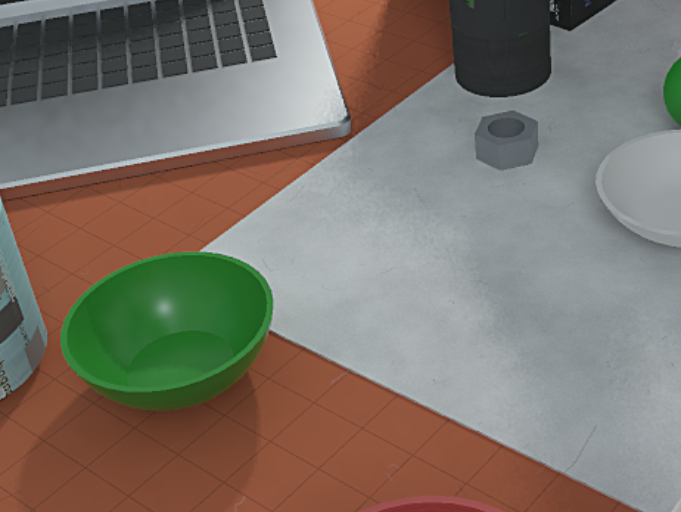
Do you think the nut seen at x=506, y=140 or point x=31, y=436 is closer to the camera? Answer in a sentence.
That's point x=31, y=436.

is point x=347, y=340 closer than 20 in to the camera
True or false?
False

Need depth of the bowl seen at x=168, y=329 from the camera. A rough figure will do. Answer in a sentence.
The camera is 25 in from the bowl seen at x=168, y=329.

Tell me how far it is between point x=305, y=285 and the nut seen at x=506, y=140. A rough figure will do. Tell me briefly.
Straight line: 6 in.

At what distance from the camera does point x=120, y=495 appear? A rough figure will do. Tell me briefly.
Looks like 22 in.

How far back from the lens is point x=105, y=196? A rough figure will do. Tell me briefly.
Roughly 29 in.

